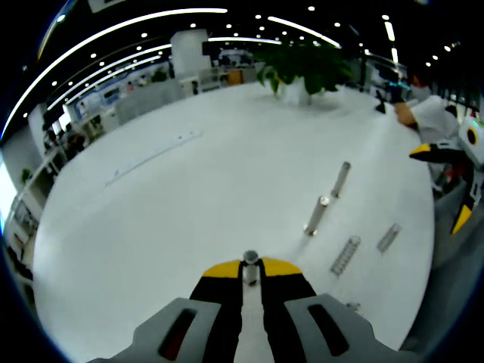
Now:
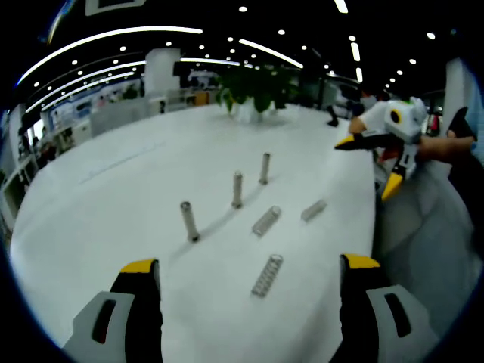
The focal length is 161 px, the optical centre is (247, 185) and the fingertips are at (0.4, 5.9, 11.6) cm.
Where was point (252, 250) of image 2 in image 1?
[334, 292]
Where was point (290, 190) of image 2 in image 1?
[363, 206]
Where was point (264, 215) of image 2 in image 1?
[343, 247]
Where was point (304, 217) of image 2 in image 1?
[380, 247]
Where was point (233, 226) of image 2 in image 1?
[307, 261]
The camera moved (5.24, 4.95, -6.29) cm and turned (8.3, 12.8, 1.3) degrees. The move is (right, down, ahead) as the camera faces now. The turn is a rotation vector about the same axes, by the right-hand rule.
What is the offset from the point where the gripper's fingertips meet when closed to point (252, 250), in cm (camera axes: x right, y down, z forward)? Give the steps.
Same point in image 1: (334, 292)
Lens distortion: too large to triangulate
Depth by eye ≈ 18.2 cm
Right of the camera ≈ 0.7 cm
Down from the camera ≈ 7.8 cm
Offset = (right, down, depth) - fingertips = (0.7, 7.8, 18.2) - (0.4, 5.9, 11.6) = (0.3, 1.9, 6.6) cm
Would closing now pinch that exact spot? no
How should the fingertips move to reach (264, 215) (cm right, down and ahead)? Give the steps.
Same point in image 1: (343, 247)
Lens distortion: too large to triangulate
Depth by eye ≈ 22.1 cm
Right of the camera = (x - centre x) × depth / focal length = (264 - 247) × 22.1 / 161 = 2.3 cm
Down from the camera = (y - centre y) × depth / focal length = (215 - 185) × 22.1 / 161 = 4.1 cm
Offset = (right, down, depth) - fingertips = (2.3, 4.1, 22.1) - (0.4, 5.9, 11.6) = (1.9, -1.8, 10.5) cm
Would closing now pinch that exact spot? no
